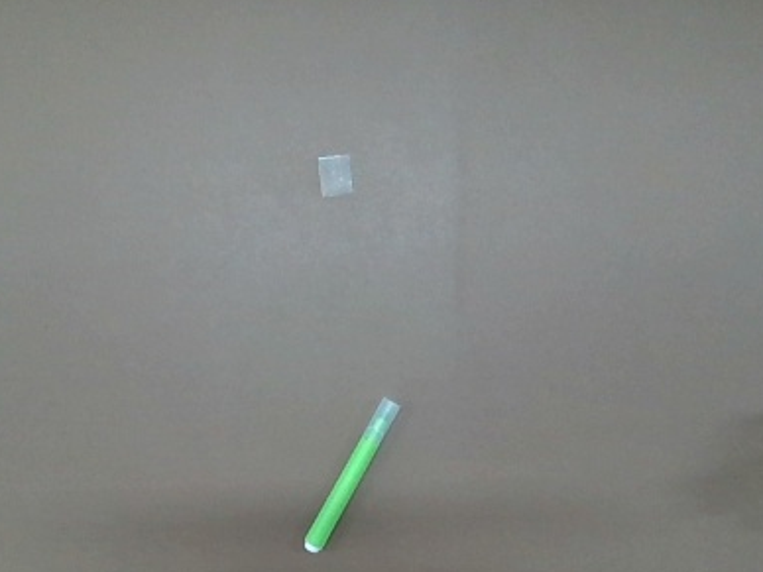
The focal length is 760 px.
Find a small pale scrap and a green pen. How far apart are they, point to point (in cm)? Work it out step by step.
Small pale scrap: pixel (333, 168), depth ≈ 57.3 cm
Green pen: pixel (364, 453), depth ≈ 57.8 cm
Offset across the image ≈ 21.6 cm
Depth offset = 57.8 - 57.3 = 0.5 cm
Total distance = sqrt(offset across the image^2 + depth offset^2) = sqrt(21.6^2 + 0.5^2) = 21.6 cm
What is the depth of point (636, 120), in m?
0.563
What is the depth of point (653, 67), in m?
0.560
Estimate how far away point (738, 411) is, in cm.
57.4
